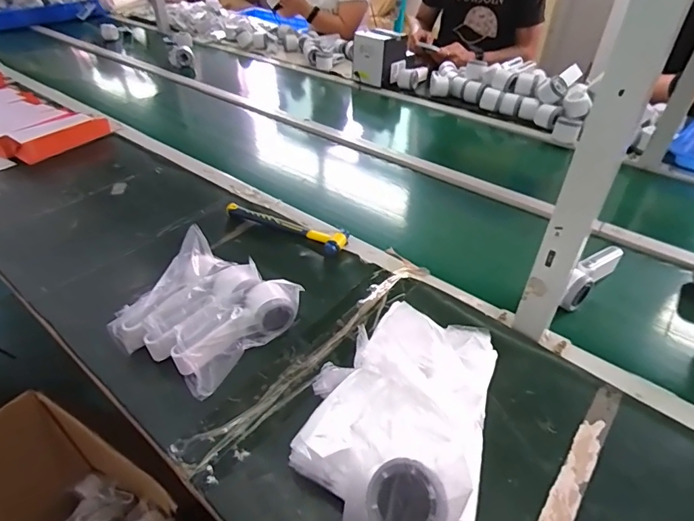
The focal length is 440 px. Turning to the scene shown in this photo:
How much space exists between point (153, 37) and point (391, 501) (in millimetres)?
2249

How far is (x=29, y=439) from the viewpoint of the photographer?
40.33 inches

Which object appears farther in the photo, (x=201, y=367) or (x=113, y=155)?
(x=113, y=155)

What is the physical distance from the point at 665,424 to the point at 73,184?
1.11 metres

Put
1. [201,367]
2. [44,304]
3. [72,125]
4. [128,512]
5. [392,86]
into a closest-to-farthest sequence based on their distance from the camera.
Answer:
[201,367] → [44,304] → [128,512] → [72,125] → [392,86]

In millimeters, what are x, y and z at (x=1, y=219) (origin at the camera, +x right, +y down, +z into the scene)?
(-635, -75, 800)

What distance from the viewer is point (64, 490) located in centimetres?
106.9

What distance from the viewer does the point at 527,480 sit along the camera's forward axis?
45.9 centimetres

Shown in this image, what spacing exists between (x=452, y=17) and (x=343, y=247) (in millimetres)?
1302

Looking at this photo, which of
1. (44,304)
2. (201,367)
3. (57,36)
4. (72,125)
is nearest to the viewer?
(201,367)

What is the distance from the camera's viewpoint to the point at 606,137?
0.44 metres

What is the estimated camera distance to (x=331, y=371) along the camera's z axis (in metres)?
0.54

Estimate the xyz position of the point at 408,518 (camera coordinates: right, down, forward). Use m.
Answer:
(0.044, 0.182, 0.307)

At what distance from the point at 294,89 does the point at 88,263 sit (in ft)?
5.02

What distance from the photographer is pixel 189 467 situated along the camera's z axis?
465 mm

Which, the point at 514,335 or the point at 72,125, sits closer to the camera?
the point at 514,335

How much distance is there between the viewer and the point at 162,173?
0.95 m

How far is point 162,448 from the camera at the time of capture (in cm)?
48.0

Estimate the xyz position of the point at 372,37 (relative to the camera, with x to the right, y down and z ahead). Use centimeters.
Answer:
(7.8, -68.8, 134.7)

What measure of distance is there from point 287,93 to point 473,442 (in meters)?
1.87

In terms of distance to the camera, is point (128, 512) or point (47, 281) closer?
point (47, 281)

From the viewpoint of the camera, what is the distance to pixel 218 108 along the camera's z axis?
146.4cm

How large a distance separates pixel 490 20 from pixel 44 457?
1.89 m
